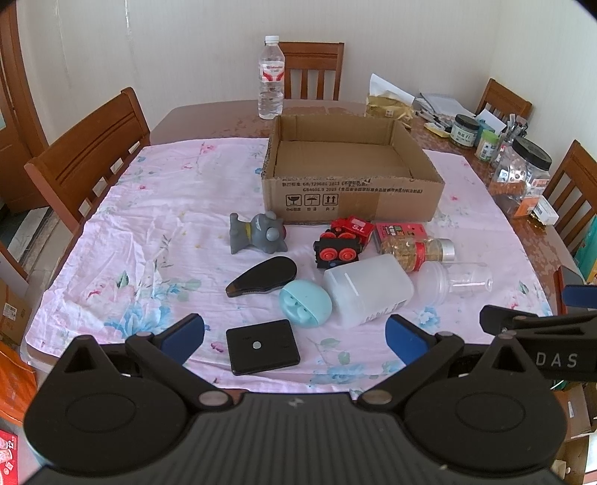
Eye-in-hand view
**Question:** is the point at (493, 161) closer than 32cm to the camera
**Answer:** no

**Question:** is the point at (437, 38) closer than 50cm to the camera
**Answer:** no

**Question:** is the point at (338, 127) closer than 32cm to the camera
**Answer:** no

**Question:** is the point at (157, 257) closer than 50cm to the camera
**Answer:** yes

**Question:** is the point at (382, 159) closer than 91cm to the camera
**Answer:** yes

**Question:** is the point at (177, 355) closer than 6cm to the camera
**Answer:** no

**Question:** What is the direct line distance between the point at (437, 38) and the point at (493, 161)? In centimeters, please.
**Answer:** ~105.6cm

